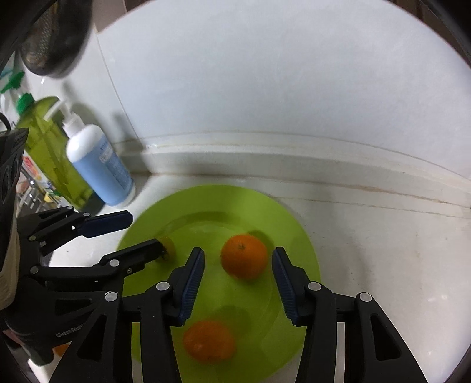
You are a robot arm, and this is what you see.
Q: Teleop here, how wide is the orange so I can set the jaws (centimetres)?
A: 4.1cm
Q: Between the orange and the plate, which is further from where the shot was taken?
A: the plate
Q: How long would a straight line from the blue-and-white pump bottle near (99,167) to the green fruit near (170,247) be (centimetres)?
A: 13.8cm
